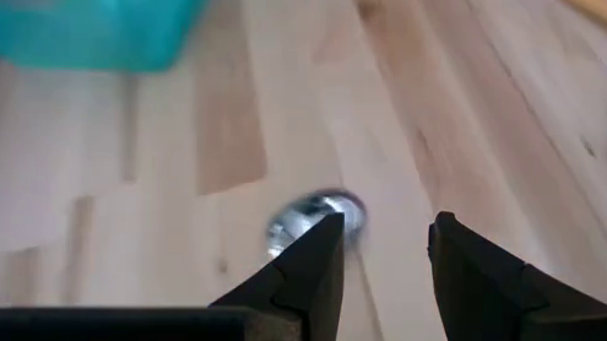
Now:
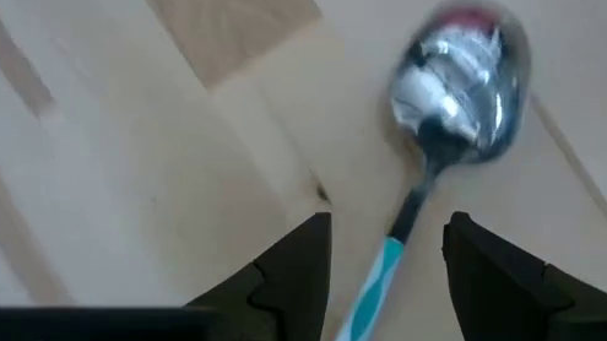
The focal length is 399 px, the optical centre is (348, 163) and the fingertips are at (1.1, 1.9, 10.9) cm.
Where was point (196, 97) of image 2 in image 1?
[192, 199]
